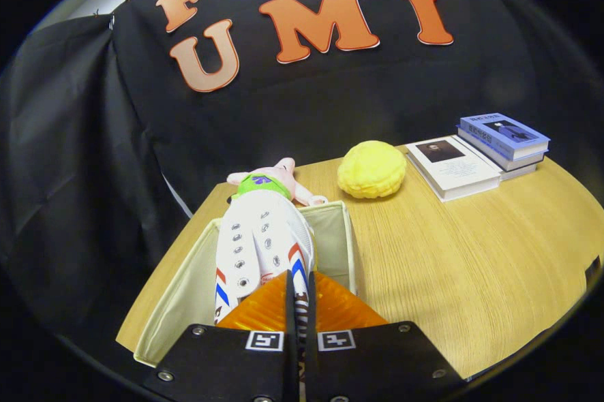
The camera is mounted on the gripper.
If something is placed just left of the pink plush toy in the picture, is it on the side of the pink plush toy that faces the yellow round plush?
no

Suppose the pink plush toy gets carried past the white book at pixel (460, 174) to its far side. Would it go right or left across the image?
right

To centre the white book, which direction would be counterproductive to pan, left or right?
left

